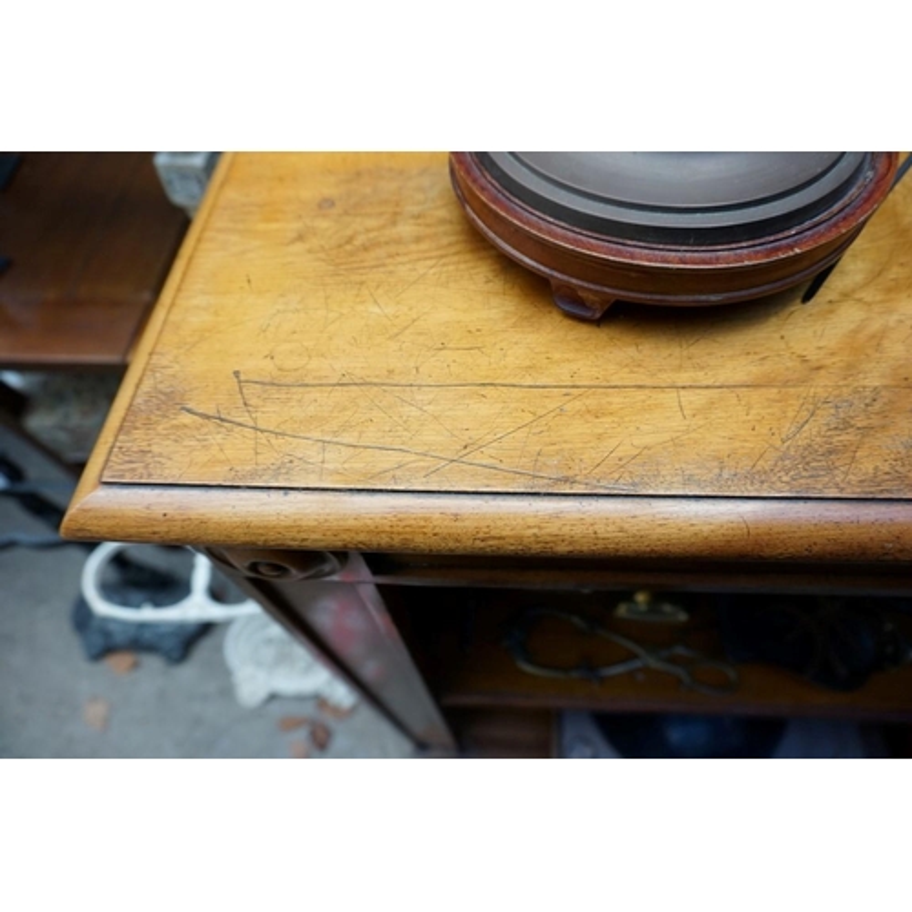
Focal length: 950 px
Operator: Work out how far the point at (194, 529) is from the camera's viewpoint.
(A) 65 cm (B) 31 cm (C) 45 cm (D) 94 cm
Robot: (C)
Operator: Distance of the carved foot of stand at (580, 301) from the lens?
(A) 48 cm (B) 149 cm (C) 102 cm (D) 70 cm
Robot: (A)
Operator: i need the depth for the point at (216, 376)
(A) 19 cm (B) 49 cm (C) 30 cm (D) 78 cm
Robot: (B)
